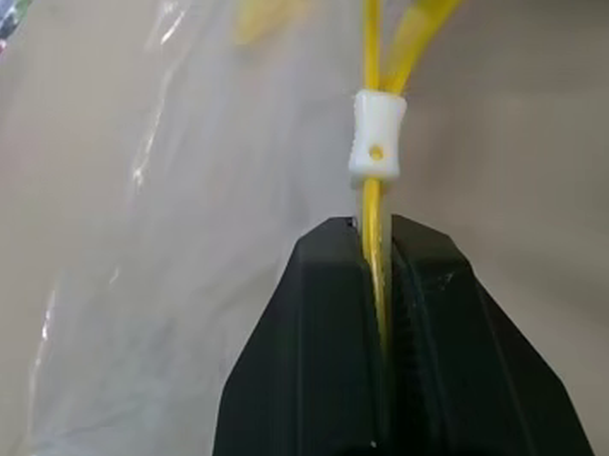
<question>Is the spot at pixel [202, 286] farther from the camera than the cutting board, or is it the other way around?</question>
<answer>I'd need a view that shows the cutting board, and this one doesn't.</answer>
